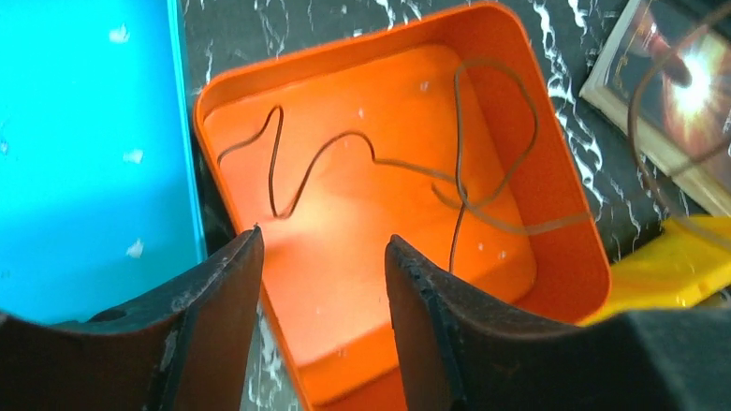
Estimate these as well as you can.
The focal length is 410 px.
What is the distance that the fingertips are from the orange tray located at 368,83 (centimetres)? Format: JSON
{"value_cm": 13.9}
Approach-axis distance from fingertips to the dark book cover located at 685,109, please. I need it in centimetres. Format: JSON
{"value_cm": 16.7}
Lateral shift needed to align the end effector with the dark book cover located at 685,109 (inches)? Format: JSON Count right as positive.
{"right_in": 11.2}
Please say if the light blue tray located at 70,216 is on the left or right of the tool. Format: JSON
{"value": "left"}
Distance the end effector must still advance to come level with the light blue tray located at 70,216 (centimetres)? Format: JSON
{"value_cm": 4.0}
